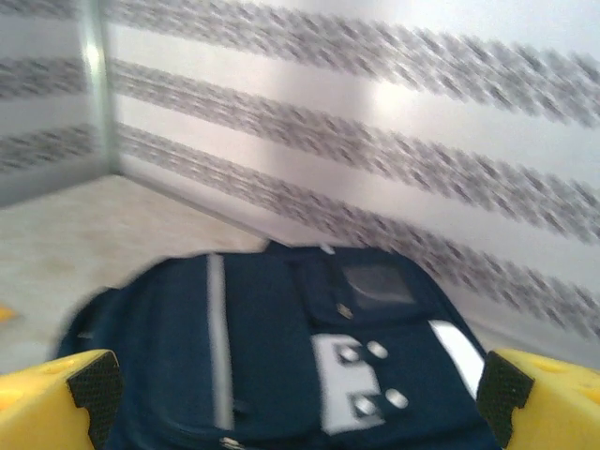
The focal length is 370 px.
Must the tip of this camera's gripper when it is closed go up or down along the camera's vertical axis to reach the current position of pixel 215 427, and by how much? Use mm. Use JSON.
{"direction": "down", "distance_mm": 127}

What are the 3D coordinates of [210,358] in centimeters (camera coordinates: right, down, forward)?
(-8.4, 12.2, 34.5)

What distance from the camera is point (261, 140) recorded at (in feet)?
2.157

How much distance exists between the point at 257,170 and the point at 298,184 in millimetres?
88

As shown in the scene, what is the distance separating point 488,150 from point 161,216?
0.565 meters

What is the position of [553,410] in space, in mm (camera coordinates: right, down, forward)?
(48, 34, 69)

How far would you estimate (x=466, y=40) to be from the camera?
1.489ft

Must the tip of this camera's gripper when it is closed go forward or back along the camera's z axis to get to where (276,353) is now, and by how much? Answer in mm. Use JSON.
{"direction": "forward", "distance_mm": 281}

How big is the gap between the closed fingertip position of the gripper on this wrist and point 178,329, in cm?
31.0

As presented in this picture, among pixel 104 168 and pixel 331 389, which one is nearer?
pixel 331 389

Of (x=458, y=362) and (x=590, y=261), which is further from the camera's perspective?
(x=590, y=261)

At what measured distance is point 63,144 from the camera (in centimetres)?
77.2

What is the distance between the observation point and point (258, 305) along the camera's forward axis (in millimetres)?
426

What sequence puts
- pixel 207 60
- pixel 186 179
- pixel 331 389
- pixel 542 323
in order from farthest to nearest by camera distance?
pixel 186 179 → pixel 207 60 → pixel 542 323 → pixel 331 389

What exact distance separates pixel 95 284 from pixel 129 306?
0.515ft

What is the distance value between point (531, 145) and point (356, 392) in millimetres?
370

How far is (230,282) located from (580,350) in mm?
504

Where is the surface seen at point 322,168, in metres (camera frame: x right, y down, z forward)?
(0.038, -0.102, 0.619)

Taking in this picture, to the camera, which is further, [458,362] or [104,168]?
[104,168]

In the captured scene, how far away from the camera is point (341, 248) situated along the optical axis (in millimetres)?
575

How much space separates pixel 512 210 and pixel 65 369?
545 mm

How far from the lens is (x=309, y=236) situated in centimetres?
68.3

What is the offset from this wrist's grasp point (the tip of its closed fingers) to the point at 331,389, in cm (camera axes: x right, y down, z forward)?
(3.1, 12.6, 27.5)

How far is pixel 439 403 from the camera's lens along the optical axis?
1.176ft

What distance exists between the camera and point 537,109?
17.51 inches

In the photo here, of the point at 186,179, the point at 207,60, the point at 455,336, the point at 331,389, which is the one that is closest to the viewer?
the point at 331,389

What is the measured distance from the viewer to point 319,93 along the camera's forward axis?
57.3 centimetres
